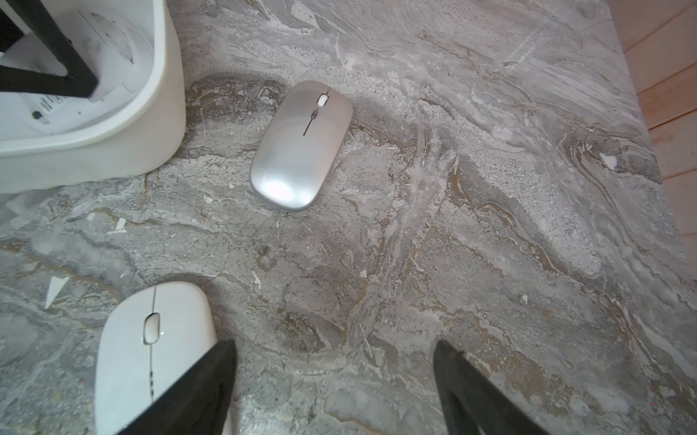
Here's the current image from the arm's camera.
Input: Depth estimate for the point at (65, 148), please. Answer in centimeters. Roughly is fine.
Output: The camera is 13 centimeters from the point at (65, 148).
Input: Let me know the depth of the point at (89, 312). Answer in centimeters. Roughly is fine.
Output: It's about 16 centimeters away.
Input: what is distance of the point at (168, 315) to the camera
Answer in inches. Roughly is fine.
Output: Around 6 inches.
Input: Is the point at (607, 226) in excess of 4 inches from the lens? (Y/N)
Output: Y
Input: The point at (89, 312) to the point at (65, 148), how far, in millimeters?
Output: Roughly 99 millimeters in a straight line.
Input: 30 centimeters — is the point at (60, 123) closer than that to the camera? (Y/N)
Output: Y
